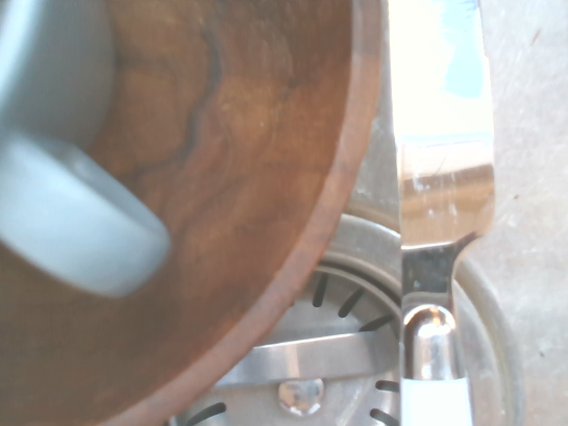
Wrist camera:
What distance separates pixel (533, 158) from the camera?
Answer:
Maybe 16.2 cm.
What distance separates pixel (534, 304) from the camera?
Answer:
Maybe 16.3 cm.
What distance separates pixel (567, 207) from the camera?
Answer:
Maybe 16.2 cm.
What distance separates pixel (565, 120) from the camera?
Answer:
Maybe 16.2 cm.
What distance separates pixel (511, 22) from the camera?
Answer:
Maybe 16.2 cm.
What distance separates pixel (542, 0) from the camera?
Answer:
Maybe 16.1 cm.
